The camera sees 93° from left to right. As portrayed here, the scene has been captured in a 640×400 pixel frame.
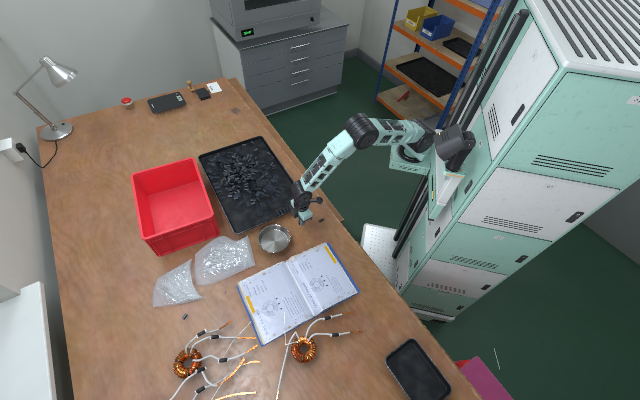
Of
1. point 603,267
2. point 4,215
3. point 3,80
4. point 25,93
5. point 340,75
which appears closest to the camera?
point 4,215

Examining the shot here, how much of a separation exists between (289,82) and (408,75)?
3.778 feet

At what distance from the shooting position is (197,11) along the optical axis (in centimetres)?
272.0

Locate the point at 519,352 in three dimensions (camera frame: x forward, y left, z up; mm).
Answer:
(1905, -1253, -958)

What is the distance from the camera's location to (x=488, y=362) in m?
1.860

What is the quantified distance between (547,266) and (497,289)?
1.615 ft

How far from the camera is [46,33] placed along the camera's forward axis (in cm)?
228.0

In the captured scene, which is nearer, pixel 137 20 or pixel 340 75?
pixel 137 20

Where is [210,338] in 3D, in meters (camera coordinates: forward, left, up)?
(1.139, 0.411, -0.520)

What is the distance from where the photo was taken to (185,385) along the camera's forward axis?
3.526 feet

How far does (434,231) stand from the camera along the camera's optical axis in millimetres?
1333

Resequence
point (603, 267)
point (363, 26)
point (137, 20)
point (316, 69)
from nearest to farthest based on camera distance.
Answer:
point (603, 267), point (137, 20), point (316, 69), point (363, 26)

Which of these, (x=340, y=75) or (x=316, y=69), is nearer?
(x=316, y=69)

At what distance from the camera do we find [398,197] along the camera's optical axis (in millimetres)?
2620

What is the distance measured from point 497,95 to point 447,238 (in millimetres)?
558

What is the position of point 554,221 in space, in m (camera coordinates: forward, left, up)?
(1.027, -0.794, -0.073)

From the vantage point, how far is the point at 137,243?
140.2 cm

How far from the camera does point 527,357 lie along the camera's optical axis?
1.889 meters

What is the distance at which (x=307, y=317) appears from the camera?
122.2 centimetres

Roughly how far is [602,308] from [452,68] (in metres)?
2.322

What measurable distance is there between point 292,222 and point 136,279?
72.1 centimetres

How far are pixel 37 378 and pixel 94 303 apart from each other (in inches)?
11.96
